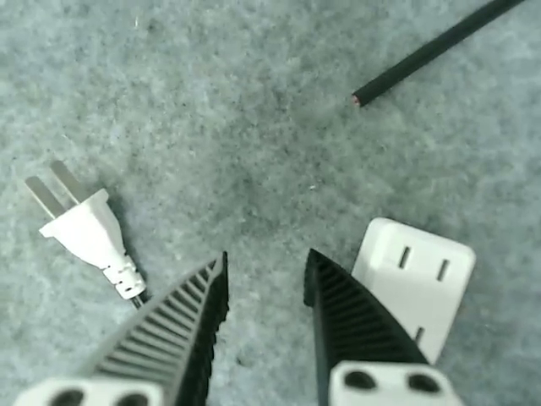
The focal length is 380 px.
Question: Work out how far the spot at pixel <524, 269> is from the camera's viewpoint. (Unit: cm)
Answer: 12.2

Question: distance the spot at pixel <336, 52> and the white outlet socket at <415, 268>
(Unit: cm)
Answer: 6.8

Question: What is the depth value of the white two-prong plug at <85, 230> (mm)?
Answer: 118

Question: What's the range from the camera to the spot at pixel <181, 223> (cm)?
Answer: 12.8

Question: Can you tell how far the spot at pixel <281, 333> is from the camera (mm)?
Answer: 130

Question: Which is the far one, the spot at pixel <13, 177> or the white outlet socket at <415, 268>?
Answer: spot at pixel <13, 177>

